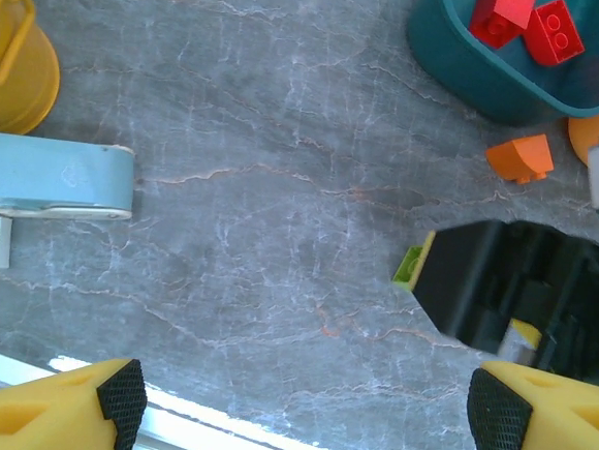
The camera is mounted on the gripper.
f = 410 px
Prompt: For the orange wedge located at (521, 157) and the yellow pen cup located at (12, 63), which is farther from the camera?
Response: the orange wedge

Prompt: Who's farther from the camera here, the spot at (490, 77) or the spot at (469, 328)?
Response: the spot at (490, 77)

Prompt: From this vantage point, how far off is the spot at (289, 177)? A rough figure will do.
Response: 11 in

Prompt: Let me know the depth of the spot at (570, 395). A rough figure will do.
Response: 3 in

Prompt: Say the depth of the spot at (153, 335). A rough figure will do.
Response: 10 in

Prompt: What's the distance from my viewpoint to the spot at (229, 112)? A rough figure will do.
Response: 11 in

Prompt: Say the depth of the spot at (232, 116). A rough figure will do.
Response: 11 in

